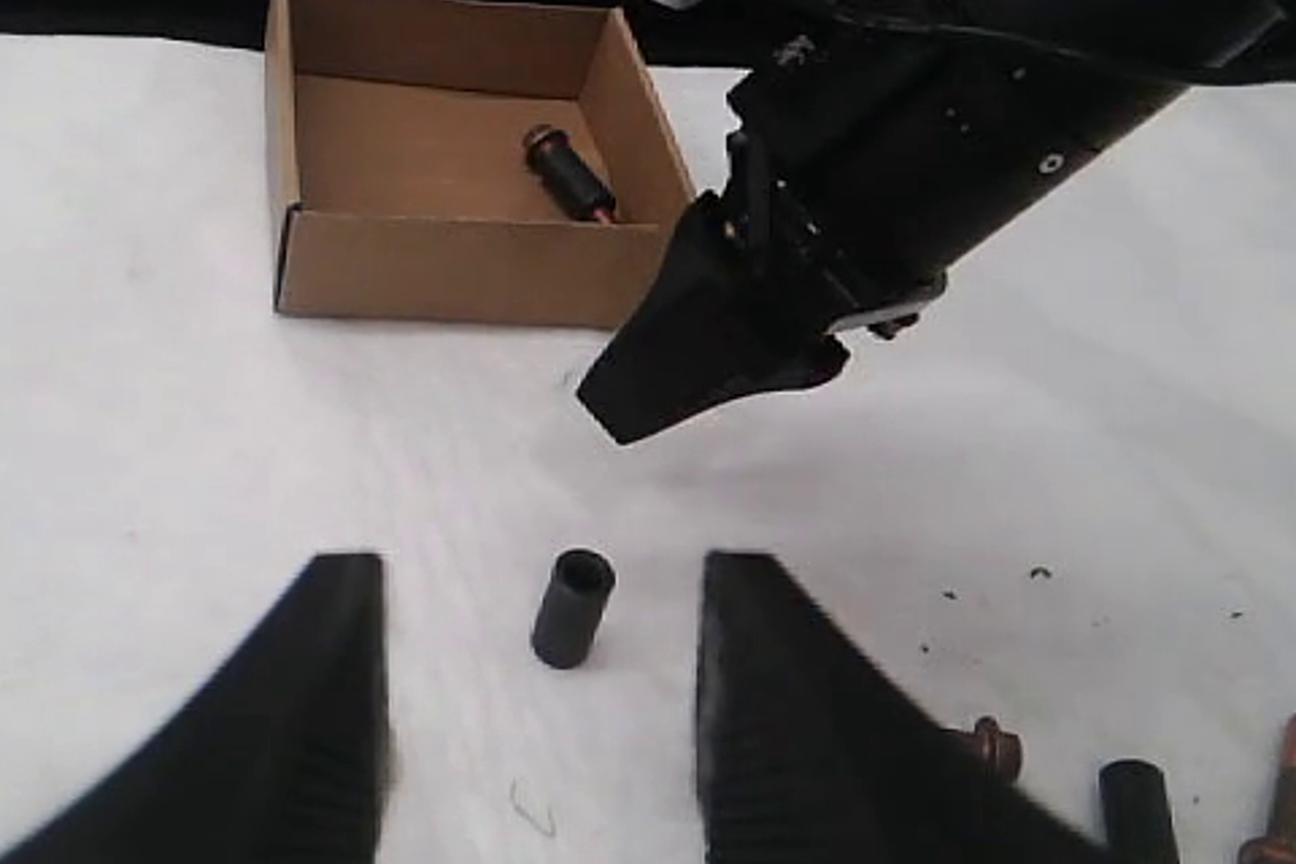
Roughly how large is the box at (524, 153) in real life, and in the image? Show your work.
Actual span ≈ 15.5 cm
Endpoints: (268, 142), (684, 161)
Span in the image = √((684 - 268)² + (161 - 142)²) = 416 px
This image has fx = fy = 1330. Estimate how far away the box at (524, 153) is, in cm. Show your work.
Distance from the camera = focal length × actual span / span in the image = 1330 × 15.5 / 416 = 49.6 cm
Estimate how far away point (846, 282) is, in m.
0.316
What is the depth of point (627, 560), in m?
0.422
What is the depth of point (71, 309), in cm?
44.7
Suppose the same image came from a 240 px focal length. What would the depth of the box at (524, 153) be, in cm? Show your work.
Distance from the camera = focal length × actual span / span in the image = 240 × 15.5 / 416 = 8.9 cm
